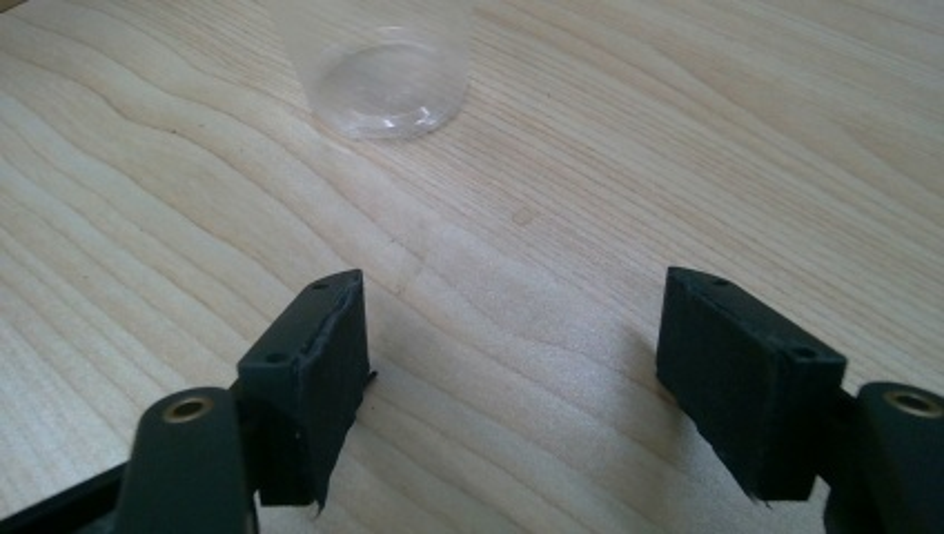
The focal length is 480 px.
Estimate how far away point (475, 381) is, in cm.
10.6
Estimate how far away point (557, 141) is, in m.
0.14
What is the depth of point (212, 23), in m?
0.17
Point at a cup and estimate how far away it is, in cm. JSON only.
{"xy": [379, 50], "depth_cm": 12.3}
